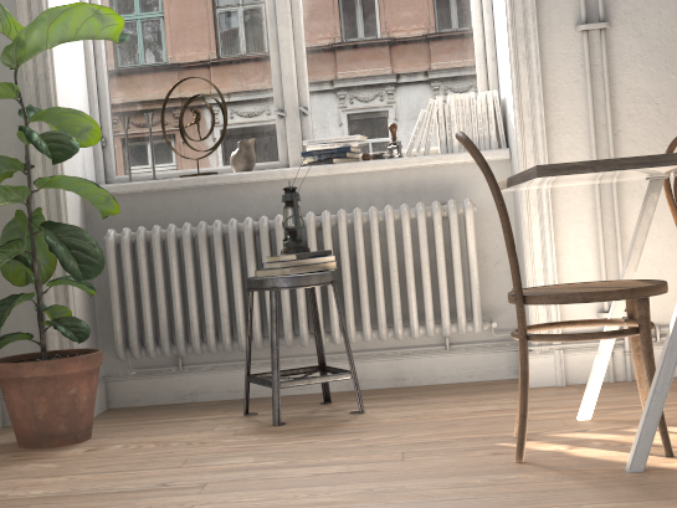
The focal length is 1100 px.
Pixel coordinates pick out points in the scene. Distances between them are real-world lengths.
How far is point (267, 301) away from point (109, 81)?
127 centimetres

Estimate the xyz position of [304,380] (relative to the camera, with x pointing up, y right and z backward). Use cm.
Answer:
(-45, -12, -393)

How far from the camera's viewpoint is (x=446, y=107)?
456 cm

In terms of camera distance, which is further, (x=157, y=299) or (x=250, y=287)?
(x=157, y=299)

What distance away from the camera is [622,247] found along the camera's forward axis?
14.0 ft

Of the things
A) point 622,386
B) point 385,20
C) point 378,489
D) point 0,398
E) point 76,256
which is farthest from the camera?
point 385,20

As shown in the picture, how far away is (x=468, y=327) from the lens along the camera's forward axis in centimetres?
443

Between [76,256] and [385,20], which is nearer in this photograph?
[76,256]

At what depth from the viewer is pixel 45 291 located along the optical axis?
3915mm

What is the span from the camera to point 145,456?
3.50m

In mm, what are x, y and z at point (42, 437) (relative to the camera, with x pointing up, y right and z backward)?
(-638, -1026, -3787)

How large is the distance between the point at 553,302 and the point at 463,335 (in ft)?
5.40

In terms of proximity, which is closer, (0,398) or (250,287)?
(250,287)

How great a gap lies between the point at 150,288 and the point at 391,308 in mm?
1000

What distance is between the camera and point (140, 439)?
3.83 m

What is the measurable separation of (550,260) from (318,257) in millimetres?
907

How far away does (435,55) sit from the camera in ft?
15.7

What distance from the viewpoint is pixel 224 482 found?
3.03m

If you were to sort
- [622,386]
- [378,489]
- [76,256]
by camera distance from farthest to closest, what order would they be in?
[622,386] → [76,256] → [378,489]

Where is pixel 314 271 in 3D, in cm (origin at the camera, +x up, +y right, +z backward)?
(-6, -9, -405)

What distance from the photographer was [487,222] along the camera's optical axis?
4.56 m

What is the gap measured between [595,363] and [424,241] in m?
1.07

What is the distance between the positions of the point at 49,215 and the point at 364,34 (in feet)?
5.12
